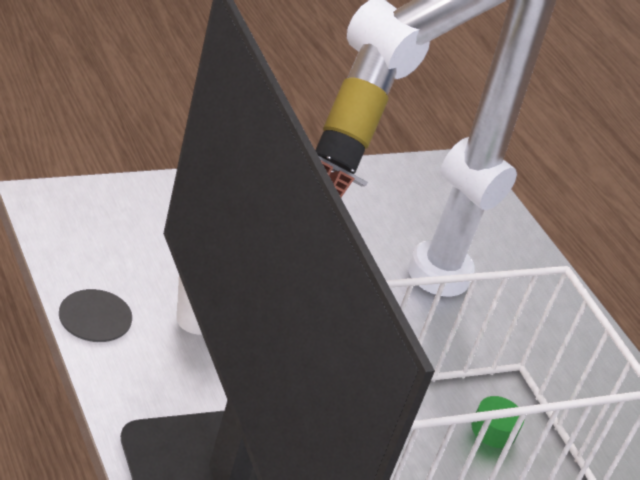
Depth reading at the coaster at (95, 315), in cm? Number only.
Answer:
167
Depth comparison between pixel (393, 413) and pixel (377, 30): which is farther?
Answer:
pixel (377, 30)
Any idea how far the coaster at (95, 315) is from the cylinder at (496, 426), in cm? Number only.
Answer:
53
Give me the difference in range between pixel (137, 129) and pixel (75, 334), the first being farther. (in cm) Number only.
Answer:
180
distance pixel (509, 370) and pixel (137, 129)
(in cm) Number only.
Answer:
188
